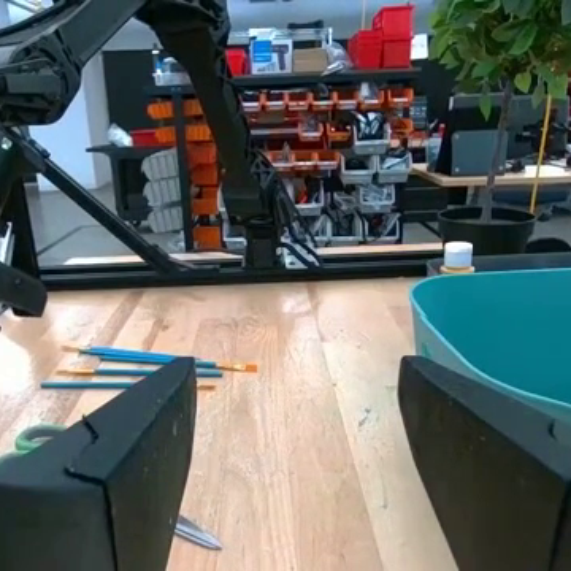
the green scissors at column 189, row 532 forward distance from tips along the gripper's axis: 14.5 cm
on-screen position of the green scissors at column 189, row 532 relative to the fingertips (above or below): below
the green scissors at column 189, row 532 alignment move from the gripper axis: 4.5 cm to the left, then 19.3 cm down
